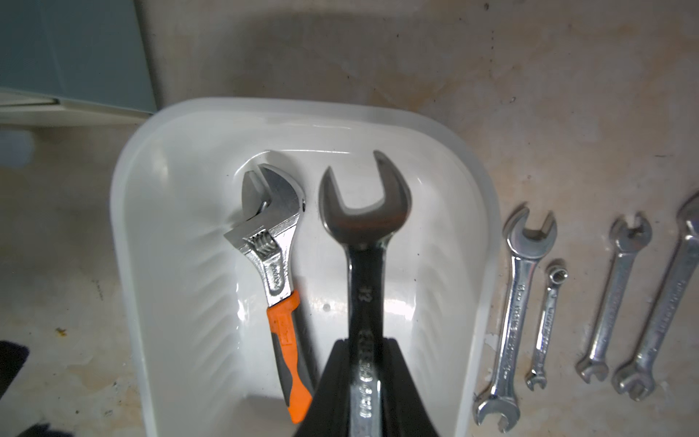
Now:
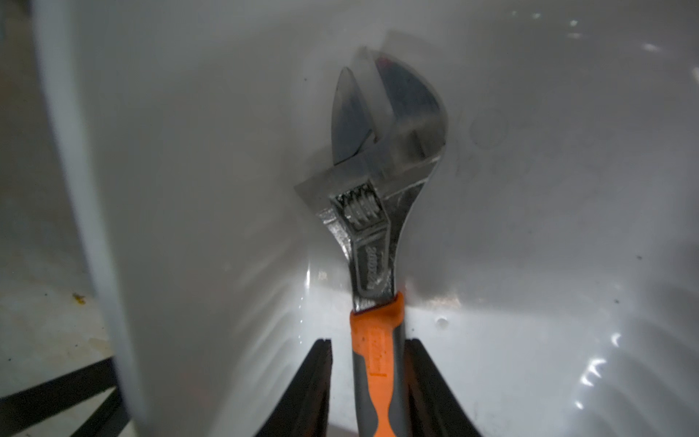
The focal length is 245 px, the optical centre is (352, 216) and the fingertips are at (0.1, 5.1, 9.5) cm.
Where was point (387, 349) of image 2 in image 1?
[290, 326]
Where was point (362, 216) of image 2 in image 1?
[265, 248]
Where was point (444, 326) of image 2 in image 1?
[328, 309]
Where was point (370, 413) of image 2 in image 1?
[286, 372]
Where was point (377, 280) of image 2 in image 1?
[279, 285]
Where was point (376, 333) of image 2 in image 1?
[282, 317]
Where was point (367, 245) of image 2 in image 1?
[270, 264]
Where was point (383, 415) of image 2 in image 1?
[294, 372]
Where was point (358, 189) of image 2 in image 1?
[260, 233]
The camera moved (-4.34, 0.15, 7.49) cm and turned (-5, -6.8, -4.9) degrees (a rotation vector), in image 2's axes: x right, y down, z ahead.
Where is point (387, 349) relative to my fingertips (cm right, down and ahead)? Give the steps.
In image 1: (290, 326)
Lens distortion: small
Corrected for the turn = (290, 326) rotated by (5, 6.8, 4.9) degrees = (314, 295)
Shift in x = 314 − 387 = -73 px
Pixels from centre = 314 − 352 = -38 px
Depth = (focal length × move right − pixels from centre × move ahead) ÷ shift = (245 × (-4.34) − (-38) × 7.49) ÷ (-73) = (-1063.3 − (-284.62)) ÷ (-73) = -778.68 ÷ (-73) = 10.7 cm
Right of the camera ≈ 1.5 cm
Down from the camera ≈ 5.5 cm
From the fingertips = (right, down, depth) − fingertips = (1.5, 5.5, 10.7) − (0.1, 5.1, 9.5) = (1.4, 0.4, 1.2) cm
Is that point where the fingertips would close? maybe
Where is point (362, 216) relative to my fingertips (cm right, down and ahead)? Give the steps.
In image 1: (265, 248)
Lens distortion: small
Corrected for the turn = (265, 248) rotated by (5, 6.8, 4.9) degrees = (296, 220)
Shift in x = 296 − 362 = -66 px
Pixels from centre = 296 − 352 = -56 px
Depth = (focal length × move right − pixels from centre × move ahead) ÷ shift = (245 × (-4.34) − (-56) × 7.49) ÷ (-66) = (-1063.3 − (-419.44)) ÷ (-66) = -643.86 ÷ (-66) = 9.8 cm
Right of the camera = (x − centre x) × depth ÷ focal length = (362 − 352) × 9.8 ÷ 245 = 0.4 cm
Down from the camera = (y − centre y) × depth ÷ focal length = (216 − 216) × 9.8 ÷ 245 = 0.0 cm
From the fingertips = (right, down, depth) − fingertips = (0.4, 0.0, 9.8) − (0.1, 5.1, 9.5) = (0.3, -5.1, 0.3) cm
Is that point where the fingertips would close? no
